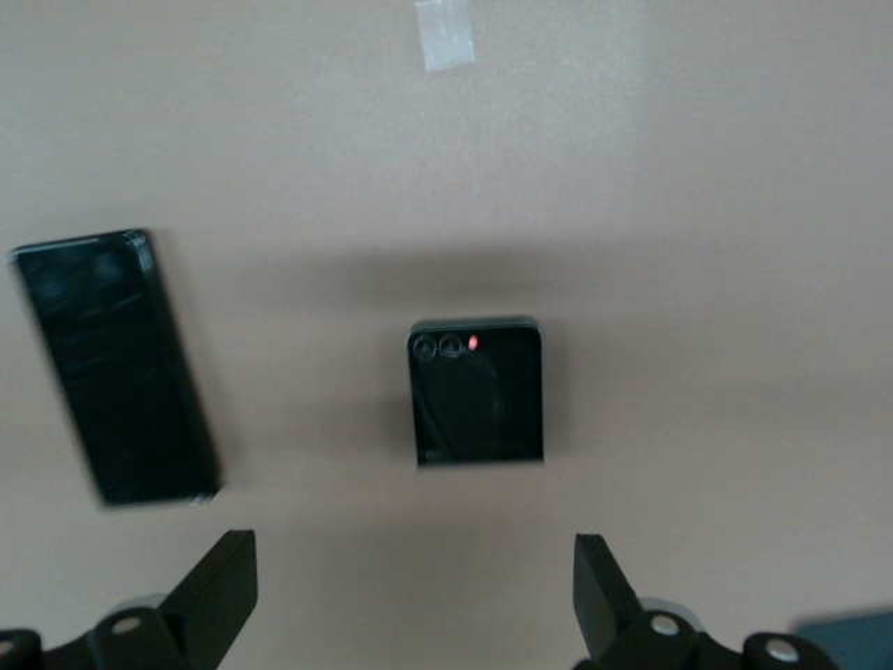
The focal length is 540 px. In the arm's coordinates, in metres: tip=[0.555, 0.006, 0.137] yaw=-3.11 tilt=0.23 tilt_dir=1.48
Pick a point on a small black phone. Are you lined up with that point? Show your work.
Small black phone: at (479, 399)
Spot straight below the gripper: (437, 382)
Error right in the image ≈ 0.022 m
Error up in the image ≈ -0.010 m
Image right, in the arm's axes = (cos(yaw), sin(yaw)) = (cos(-3.11), sin(-3.11)) = (-1.000, -0.032)
Image up, in the arm's axes = (-sin(yaw), cos(yaw)) = (0.032, -1.000)
Move = error right × image right + error up × image up = 0.022 × (-1.000, -0.032) + (-0.010) × (0.032, -1.000) = (-0.022, 0.009) m
New position = tip + move = (0.555, 0.006) + (-0.022, 0.009) = (0.533, 0.015) m
Distance to move = √((-0.022)² + 0.009²) = 0.024 m
Lined up (within 0.02 m)? 0.024 ≥ 0.02, so no
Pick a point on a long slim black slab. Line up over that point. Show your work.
Long slim black slab: at (115, 369)
Spot straight below the gripper: (437, 382)
Error right in the image ≈ -0.180 m
Error up in the image ≈ 0.005 m
Image right, in the arm's axes = (cos(yaw), sin(yaw)) = (cos(-3.11), sin(-3.11)) = (-1.000, -0.032)
Image up, in the arm's axes = (-sin(yaw), cos(yaw)) = (0.032, -1.000)
Move = error right × image right + error up × image up = -0.180 × (-1.000, -0.032) + 0.005 × (0.032, -1.000) = (0.180, 0.001) m
New position = tip + move = (0.555, 0.006) + (0.180, 0.001) = (0.735, 0.007) m
Distance to move = √(0.180² + 0.001²) = 0.180 m
Already lined up (within 0.02 m)? 0.180 ≥ 0.02, so no
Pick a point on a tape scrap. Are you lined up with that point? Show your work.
Tape scrap: at (447, 32)
Spot straight below the gripper: (437, 382)
Error right in the image ≈ 0.007 m
Error up in the image ≈ 0.169 m
Image right, in the arm's axes = (cos(yaw), sin(yaw)) = (cos(-3.11), sin(-3.11)) = (-1.000, -0.032)
Image up, in the arm's axes = (-sin(yaw), cos(yaw)) = (0.032, -1.000)
Move = error right × image right + error up × image up = 0.007 × (-1.000, -0.032) + 0.169 × (0.032, -1.000) = (-0.002, -0.169) m
New position = tip + move = (0.555, 0.006) + (-0.002, -0.169) = (0.553, -0.163) m
Distance to move = √((-0.002)² + (-0.169)²) = 0.169 m
Lined up (within 0.02 m)? 0.169 ≥ 0.02, so no
